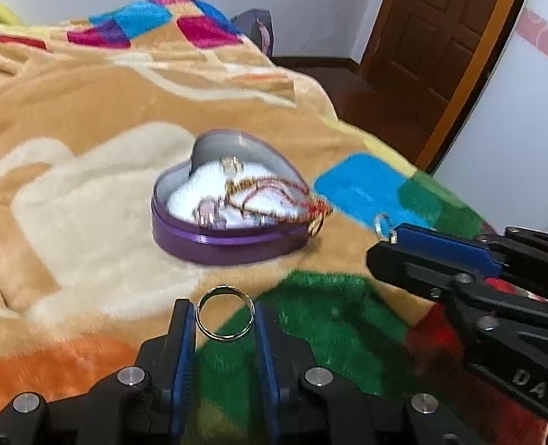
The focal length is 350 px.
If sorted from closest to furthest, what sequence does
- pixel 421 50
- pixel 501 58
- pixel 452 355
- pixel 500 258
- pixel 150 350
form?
pixel 150 350, pixel 500 258, pixel 452 355, pixel 501 58, pixel 421 50

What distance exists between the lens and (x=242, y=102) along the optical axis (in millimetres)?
342

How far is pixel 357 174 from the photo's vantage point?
1.000ft

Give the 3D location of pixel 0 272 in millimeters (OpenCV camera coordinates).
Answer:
(-156, 30, 155)

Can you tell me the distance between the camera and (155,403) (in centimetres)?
7.0

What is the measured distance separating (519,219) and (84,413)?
128.0 centimetres

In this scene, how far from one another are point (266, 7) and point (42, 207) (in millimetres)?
1664

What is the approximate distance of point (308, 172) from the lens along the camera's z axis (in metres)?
0.291

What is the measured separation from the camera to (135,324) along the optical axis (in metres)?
0.160

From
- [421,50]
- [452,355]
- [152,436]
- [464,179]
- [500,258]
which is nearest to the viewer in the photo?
[152,436]

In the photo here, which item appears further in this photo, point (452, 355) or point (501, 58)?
point (501, 58)

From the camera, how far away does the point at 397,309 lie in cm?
20.5

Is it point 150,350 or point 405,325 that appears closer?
point 150,350

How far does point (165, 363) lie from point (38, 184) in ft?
0.639

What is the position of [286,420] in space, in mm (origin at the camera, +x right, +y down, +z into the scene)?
(4, 45, 70)

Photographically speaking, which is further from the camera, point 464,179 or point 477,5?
point 477,5

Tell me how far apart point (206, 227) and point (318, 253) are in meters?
0.079

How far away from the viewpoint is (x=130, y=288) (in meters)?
0.176

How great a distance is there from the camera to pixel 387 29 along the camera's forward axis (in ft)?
5.869

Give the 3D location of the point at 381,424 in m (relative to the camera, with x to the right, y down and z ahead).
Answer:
(0.027, 0.047, 0.069)

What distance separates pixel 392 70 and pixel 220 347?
2.102 meters

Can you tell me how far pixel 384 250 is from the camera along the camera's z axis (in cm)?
15.1

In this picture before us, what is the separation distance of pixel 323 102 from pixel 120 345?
50.3cm
